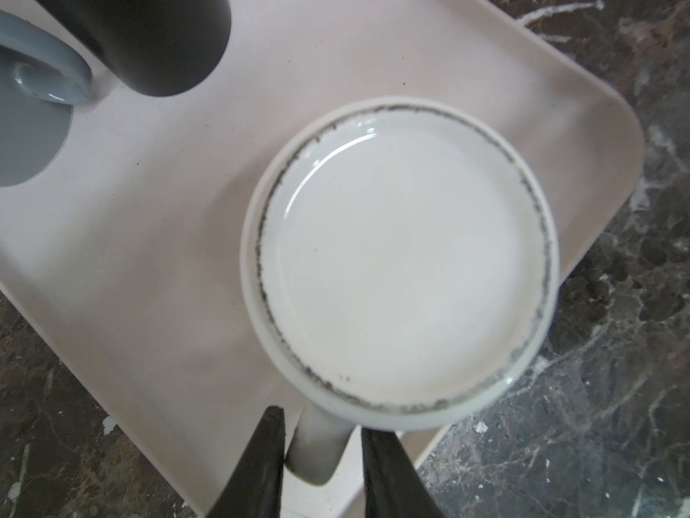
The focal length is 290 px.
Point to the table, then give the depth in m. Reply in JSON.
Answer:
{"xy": [650, 404], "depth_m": 0.150}

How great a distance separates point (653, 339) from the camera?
0.153 meters

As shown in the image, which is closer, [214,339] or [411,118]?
[411,118]

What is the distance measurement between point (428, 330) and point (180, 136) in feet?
0.548

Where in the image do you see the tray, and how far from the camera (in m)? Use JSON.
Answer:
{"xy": [161, 251], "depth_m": 0.154}

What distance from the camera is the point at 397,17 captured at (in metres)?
0.165

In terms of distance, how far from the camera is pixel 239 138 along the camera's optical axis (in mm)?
160

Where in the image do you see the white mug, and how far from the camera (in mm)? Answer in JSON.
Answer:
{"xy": [399, 260], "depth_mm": 74}

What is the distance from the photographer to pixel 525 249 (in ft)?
0.245

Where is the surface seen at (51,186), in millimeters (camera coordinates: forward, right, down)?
(157, -174, -40)

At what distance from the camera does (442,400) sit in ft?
0.221

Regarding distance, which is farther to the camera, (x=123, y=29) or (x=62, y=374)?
(x=62, y=374)

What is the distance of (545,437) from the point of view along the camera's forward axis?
0.148m

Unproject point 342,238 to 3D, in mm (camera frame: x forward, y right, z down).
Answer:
(74, -1, -5)

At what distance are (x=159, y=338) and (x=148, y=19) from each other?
0.473 ft

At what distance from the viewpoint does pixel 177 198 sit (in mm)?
157

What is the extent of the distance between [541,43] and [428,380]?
0.167 meters

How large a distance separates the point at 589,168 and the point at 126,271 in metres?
0.250

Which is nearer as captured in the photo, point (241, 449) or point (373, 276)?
point (373, 276)

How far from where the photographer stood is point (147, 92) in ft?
0.521
